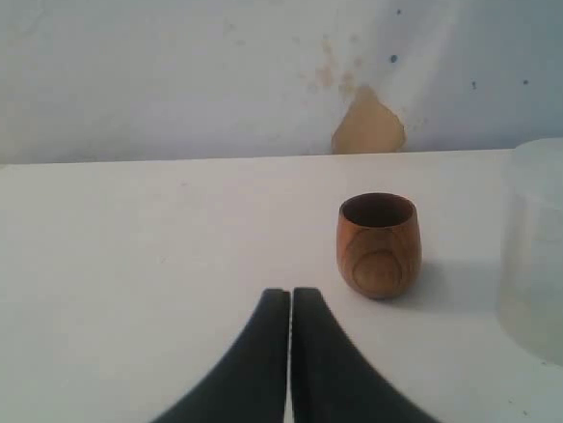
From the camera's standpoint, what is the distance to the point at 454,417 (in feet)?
1.049

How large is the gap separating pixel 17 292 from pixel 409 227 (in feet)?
1.278

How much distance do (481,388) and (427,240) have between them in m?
0.192

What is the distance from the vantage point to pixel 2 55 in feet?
2.520

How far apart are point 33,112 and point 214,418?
87.9cm

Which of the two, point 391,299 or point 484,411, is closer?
point 484,411

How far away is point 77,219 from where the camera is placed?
2.051ft

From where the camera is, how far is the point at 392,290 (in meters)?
0.409

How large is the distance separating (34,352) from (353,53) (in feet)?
1.816

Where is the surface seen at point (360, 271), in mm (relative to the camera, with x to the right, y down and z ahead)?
(67, 51, 408)

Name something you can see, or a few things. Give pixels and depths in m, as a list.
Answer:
- frosted cup (549, 252): 0.442 m
- brown wooden cup (377, 244): 0.390 m

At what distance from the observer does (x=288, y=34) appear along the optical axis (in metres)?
0.699

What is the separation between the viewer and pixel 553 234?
0.441 m

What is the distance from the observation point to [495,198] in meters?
0.578

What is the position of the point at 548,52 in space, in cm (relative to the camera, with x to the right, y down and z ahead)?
(37.2, -22.1, 65.7)

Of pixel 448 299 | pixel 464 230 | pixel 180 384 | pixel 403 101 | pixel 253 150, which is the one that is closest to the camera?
pixel 180 384

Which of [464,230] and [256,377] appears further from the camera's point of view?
[464,230]

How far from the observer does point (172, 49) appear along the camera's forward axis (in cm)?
73.2
